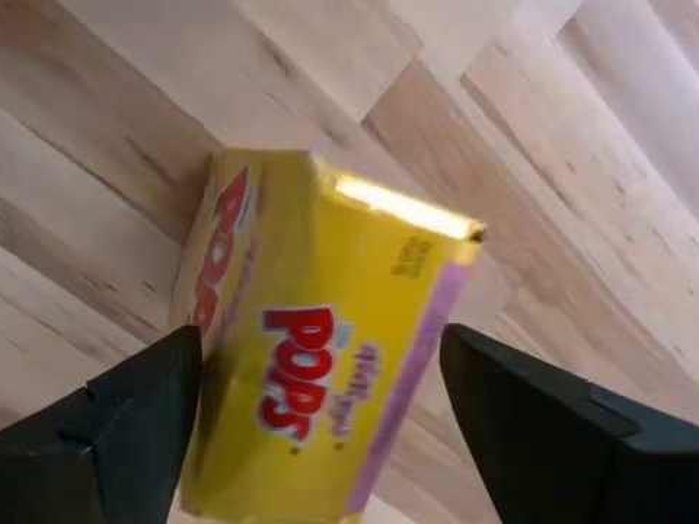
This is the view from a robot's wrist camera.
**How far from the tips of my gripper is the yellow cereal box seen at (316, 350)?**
About 26 millimeters.

